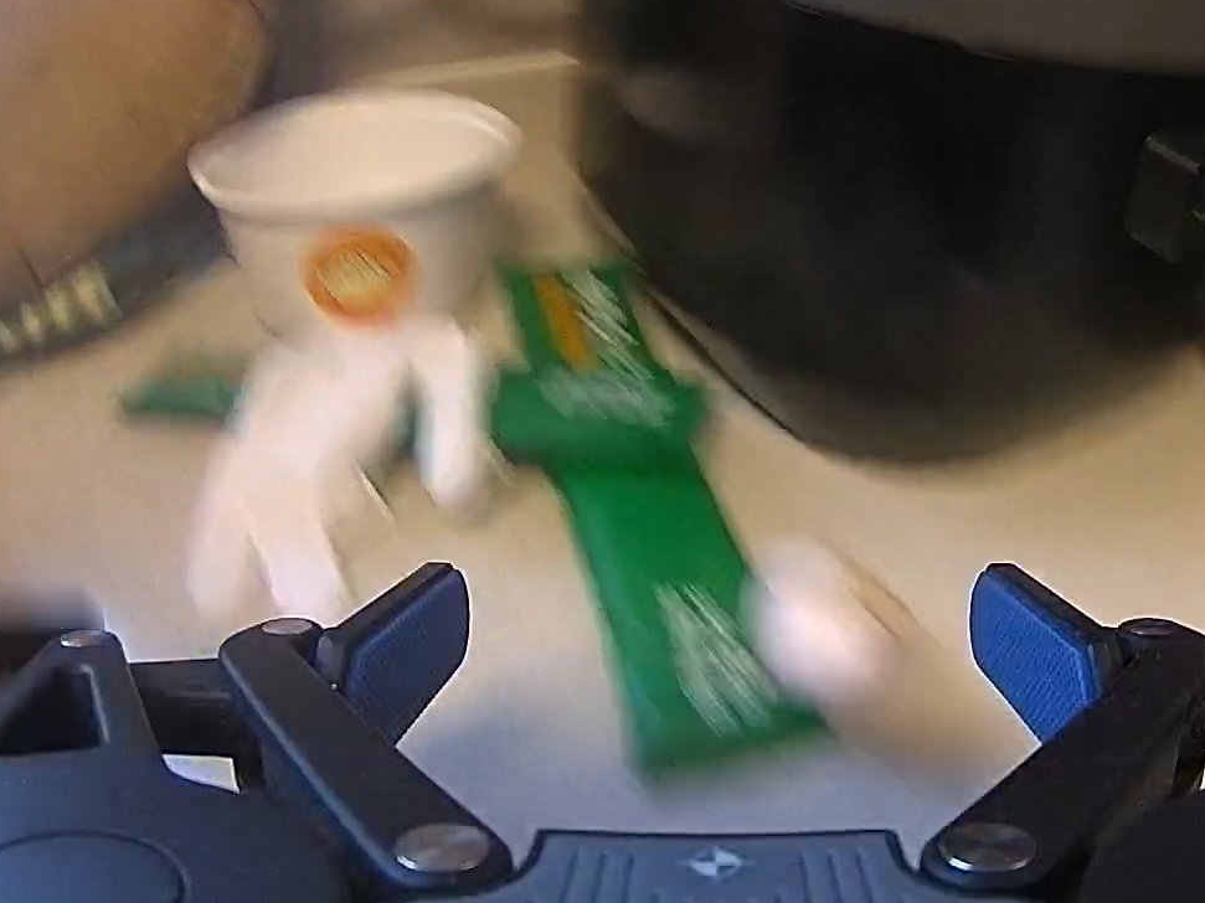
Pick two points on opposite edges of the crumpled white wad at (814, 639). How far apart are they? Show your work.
Actual span ≈ 3.8 cm
Opposite edges: (782, 684), (863, 573)
Span in pixels = √((863 − 782)² + (684 − 573)²) = 137 px
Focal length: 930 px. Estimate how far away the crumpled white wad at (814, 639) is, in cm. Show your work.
Distance from the camera = focal length × actual span / span in pixels = 930 × 3.8 / 137 = 25.8 cm
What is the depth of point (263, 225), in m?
0.33
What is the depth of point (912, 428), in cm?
32.5
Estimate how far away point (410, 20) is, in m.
0.51
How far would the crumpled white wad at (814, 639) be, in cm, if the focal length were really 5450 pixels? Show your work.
Distance from the camera = focal length × actual span / span in pixels = 5450 × 3.8 / 137 = 151.2 cm
